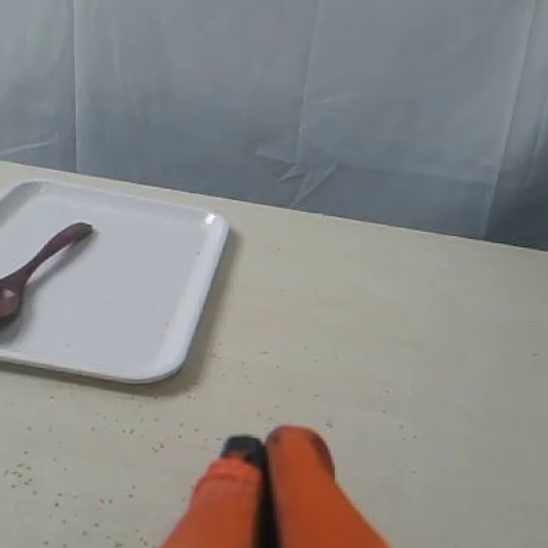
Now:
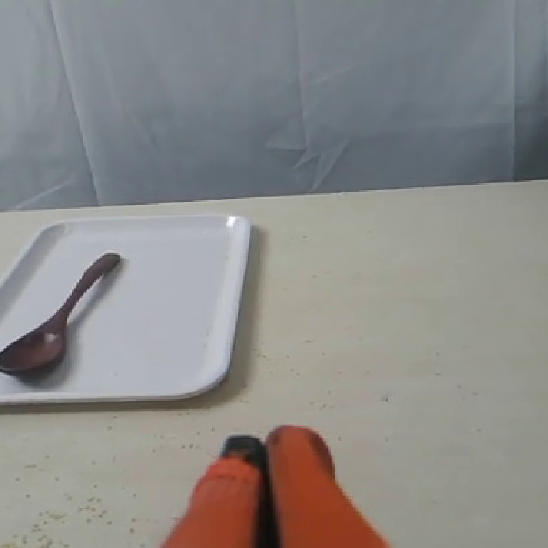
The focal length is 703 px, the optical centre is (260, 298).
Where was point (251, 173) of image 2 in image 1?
[235, 176]
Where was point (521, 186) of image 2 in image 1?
[491, 247]
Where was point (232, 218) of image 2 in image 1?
[211, 215]
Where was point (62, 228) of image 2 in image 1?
[38, 186]
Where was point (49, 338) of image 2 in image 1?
[6, 294]
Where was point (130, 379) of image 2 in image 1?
[81, 352]
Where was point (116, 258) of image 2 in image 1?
[88, 228]
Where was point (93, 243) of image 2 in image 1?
[67, 209]
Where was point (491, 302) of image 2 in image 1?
[446, 351]
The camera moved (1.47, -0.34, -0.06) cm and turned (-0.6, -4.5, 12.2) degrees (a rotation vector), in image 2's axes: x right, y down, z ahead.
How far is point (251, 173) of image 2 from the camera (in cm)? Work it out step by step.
Match in image 1: (235, 176)
Lens distortion: small
With the camera's turn undone = (235, 176) rotated by (0.6, 4.5, -12.2) degrees = (264, 171)
Disparity in x = 264 - 251 = 13 px
Pixels from centre = 264 - 260 = 4 px
Depth = (focal length × move right - pixels from centre × move ahead) / disparity = (703 × 1.47 - 4 × (-0.06)) / 13 = (1033.41 - (-0.24)) / 13 = 1033.65 / 13 = 79.5 cm
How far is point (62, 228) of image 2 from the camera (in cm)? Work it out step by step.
Match in image 1: (38, 186)
Lens distortion: small
With the camera's turn undone = (38, 186) rotated by (0.6, 4.5, -12.2) degrees = (78, 224)
Disparity in x = 78 - 62 = 16 px
Pixels from centre = 78 - 260 = -182 px
Depth = (focal length × move right - pixels from centre × move ahead) / disparity = (703 × 1.47 - (-182) × (-0.06)) / 16 = (1033.41 - 10.92) / 16 = 1022.49 / 16 = 63.9 cm
